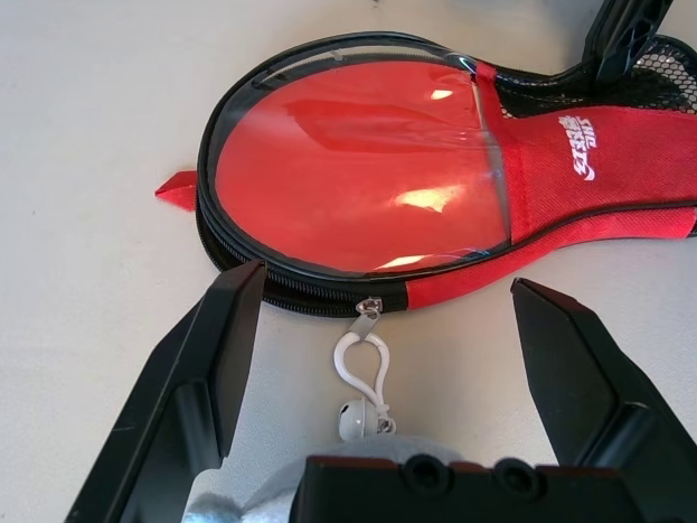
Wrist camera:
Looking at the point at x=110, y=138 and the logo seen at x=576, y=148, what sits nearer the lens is the logo seen at x=576, y=148.
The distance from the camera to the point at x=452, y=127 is 23.2 centimeters.
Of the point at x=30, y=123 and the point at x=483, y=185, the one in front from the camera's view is the point at x=483, y=185.
